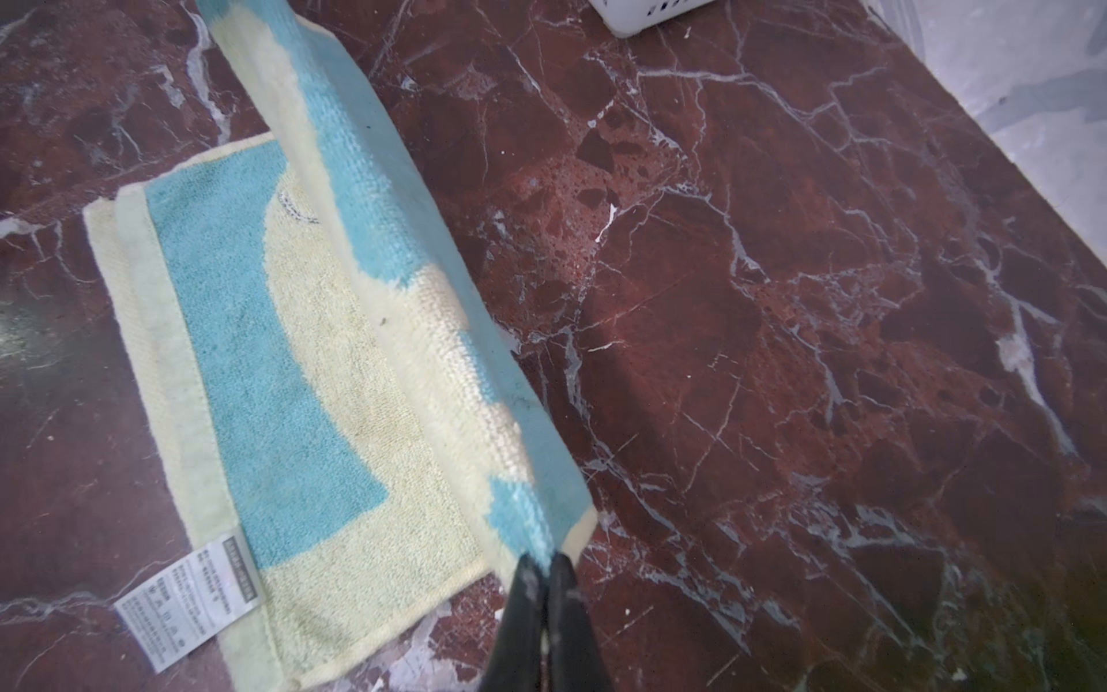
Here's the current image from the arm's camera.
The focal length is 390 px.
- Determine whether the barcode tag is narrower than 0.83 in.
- no
